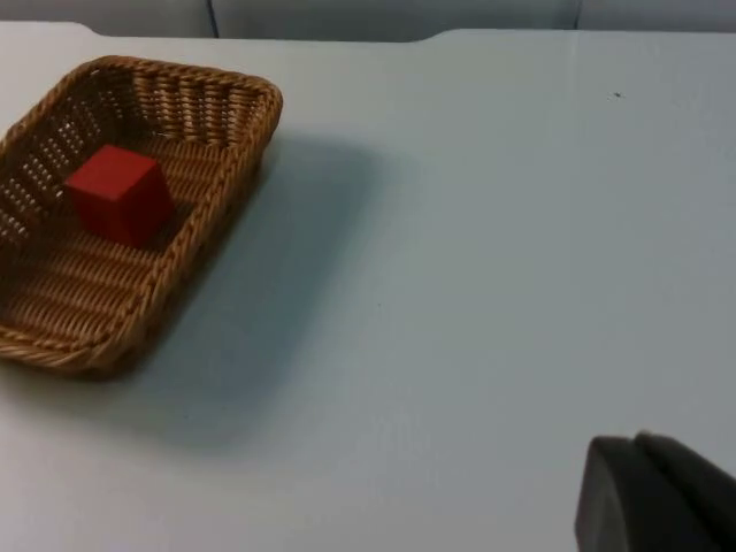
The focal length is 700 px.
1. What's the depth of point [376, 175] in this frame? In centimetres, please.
roughly 60.1 centimetres
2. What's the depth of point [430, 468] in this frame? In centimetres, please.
roughly 42.0 centimetres
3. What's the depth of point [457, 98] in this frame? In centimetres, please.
roughly 66.9 centimetres
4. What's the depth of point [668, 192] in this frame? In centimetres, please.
roughly 56.5 centimetres
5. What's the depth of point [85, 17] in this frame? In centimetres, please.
roughly 83.4 centimetres
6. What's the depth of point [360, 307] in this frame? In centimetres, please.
roughly 50.6 centimetres
